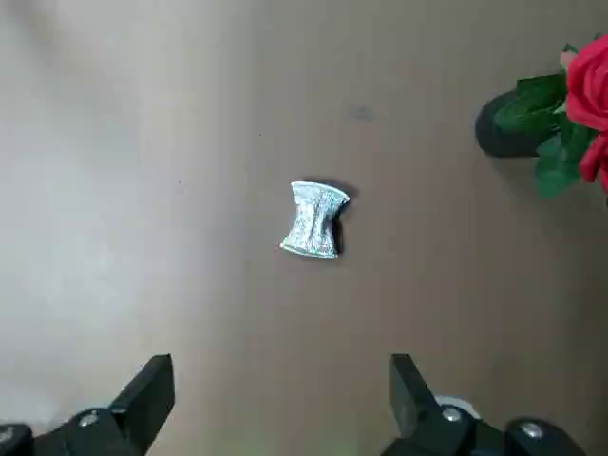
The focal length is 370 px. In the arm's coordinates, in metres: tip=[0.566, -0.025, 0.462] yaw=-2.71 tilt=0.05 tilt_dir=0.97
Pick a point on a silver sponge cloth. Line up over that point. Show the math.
Silver sponge cloth: pixel (313, 218)
Spot straight below the gripper: (311, 225)
Gap right in the picture ≈ 0.004 m
Gap up in the picture ≈ 0.010 m
Picture right, in the arm's axes = (cos(yaw), sin(yaw)) = (cos(-2.71), sin(-2.71)) = (-0.908, -0.418)
Picture up, in the arm's axes = (-sin(yaw), cos(yaw)) = (0.418, -0.908)
Move = gap right × picture right + gap up × picture up = 0.004 × (-0.908, -0.418) + 0.010 × (0.418, -0.908) = (0.001, -0.011) m
New position = tip + move = (0.566, -0.025) + (0.001, -0.011) = (0.567, -0.036) m
Distance to move = √(0.001² + (-0.011)²) = 0.011 m
Lined up before the move (within 0.02 m)? 0.011 < 0.02, so yes
